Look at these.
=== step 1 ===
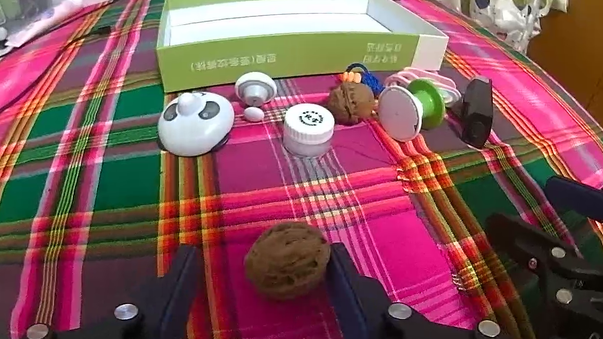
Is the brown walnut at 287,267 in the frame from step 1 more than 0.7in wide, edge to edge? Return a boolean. true
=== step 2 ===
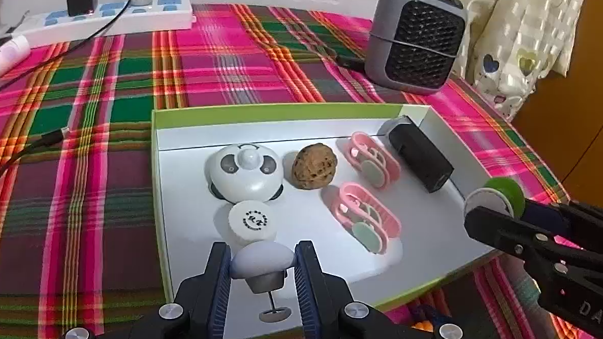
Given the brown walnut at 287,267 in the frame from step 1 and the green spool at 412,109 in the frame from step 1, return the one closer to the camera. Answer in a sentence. In the comparison between the brown walnut at 287,267 in the frame from step 1 and the green spool at 412,109 in the frame from step 1, the closer to the camera is the brown walnut.
